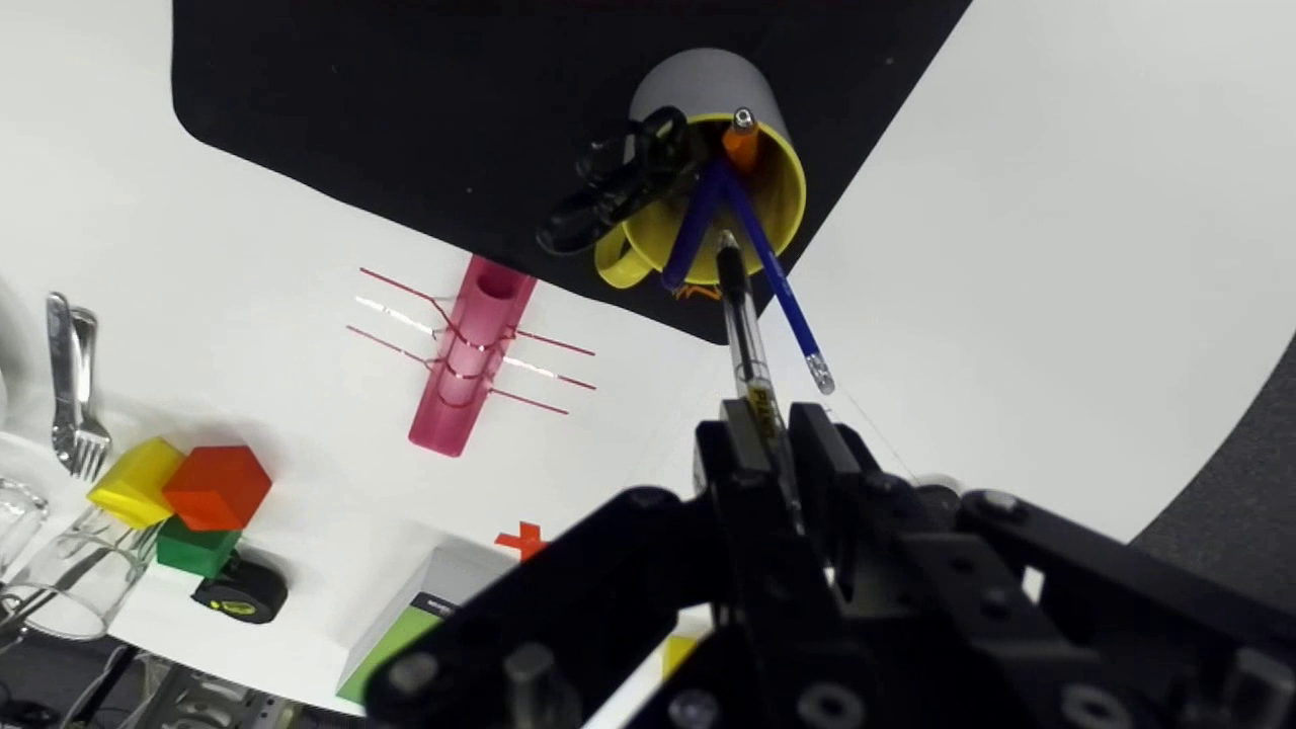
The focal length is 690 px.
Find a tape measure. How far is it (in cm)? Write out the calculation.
Position in the image: (242, 590)
Edge pixels: (229, 617), (255, 563)
Apparent span = sqrt((255 - 229)**2 + (617 - 563)**2) = 60 px
Physical span ~ 6.0 cm
Distance from the camera = focal length * physical span / apparent span = 690 * 6.0 / 60 = 69.0 cm
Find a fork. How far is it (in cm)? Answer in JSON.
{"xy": [92, 446], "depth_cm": 58.1}
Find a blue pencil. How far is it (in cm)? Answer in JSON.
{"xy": [775, 279], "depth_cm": 31.1}
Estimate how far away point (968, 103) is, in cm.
36.5
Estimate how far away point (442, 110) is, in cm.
38.5
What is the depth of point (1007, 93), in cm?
36.1
